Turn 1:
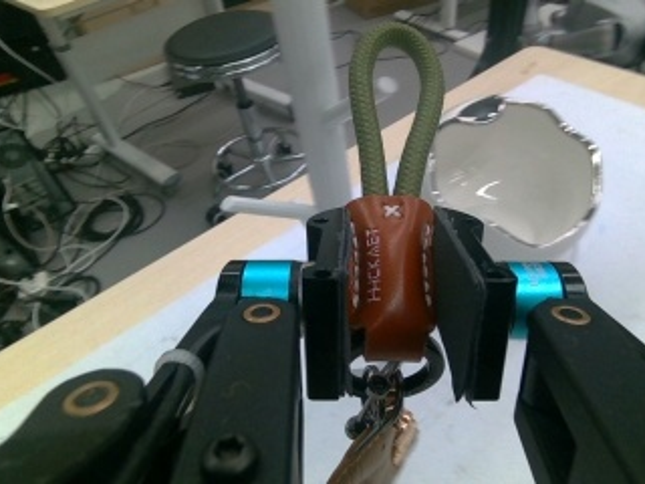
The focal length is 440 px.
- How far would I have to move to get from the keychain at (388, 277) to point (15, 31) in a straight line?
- 2.540 meters
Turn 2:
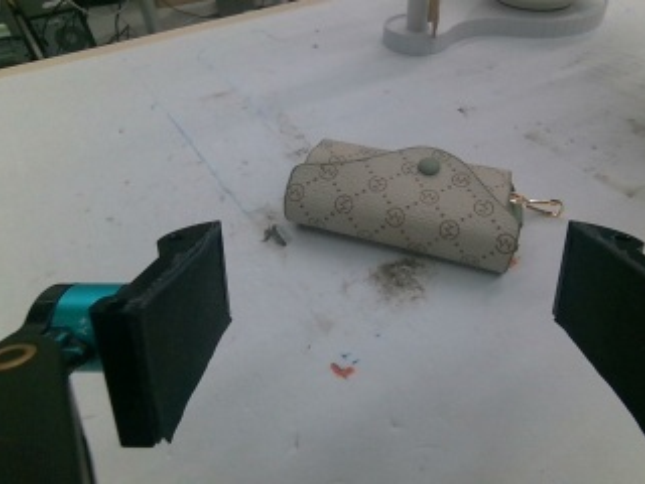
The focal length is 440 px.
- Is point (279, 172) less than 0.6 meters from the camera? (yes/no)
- yes
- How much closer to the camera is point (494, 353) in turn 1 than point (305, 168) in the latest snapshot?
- 0.133 meters
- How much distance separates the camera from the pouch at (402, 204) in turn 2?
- 0.195 meters
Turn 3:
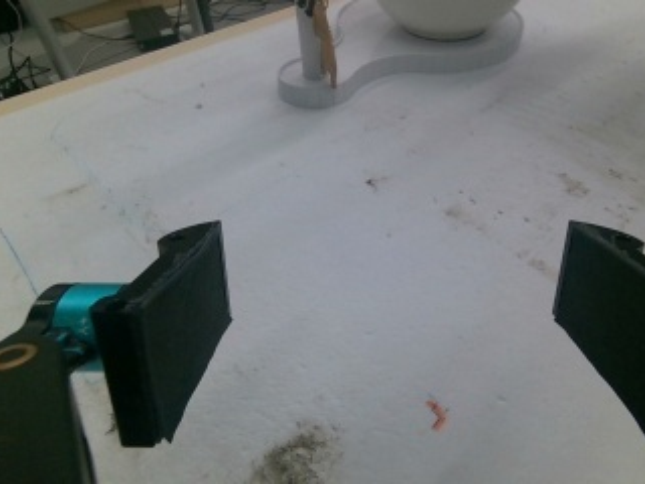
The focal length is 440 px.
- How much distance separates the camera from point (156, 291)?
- 0.075 meters
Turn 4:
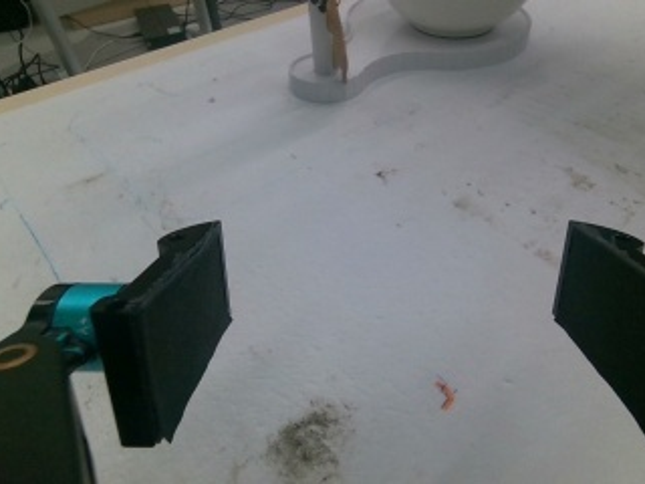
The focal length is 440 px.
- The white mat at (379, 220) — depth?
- 0.234 meters
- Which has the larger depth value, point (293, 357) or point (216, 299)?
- point (293, 357)
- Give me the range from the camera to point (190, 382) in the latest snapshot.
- 0.085 meters
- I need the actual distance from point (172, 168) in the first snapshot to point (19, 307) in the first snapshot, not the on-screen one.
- 0.629 meters
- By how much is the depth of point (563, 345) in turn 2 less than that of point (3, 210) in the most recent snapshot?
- 0.088 meters
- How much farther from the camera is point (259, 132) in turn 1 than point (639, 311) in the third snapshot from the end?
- 1.231 meters
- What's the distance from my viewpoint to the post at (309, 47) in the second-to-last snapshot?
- 0.307 meters
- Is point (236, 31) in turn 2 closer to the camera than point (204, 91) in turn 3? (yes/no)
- no
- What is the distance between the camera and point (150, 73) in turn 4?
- 0.373 meters
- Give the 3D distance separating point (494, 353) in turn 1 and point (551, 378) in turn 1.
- 0.014 meters
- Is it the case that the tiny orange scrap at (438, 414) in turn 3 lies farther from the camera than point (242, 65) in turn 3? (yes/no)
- no
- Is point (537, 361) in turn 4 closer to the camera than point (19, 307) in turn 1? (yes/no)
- yes
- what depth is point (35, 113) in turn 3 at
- 0.335 meters
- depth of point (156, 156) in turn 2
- 0.278 meters
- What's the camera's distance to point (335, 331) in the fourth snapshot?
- 0.189 meters
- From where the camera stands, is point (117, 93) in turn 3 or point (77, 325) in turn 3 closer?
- point (77, 325) in turn 3
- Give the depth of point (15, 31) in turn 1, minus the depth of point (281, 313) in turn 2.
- 1.830 meters
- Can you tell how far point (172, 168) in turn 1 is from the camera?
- 1.577 meters
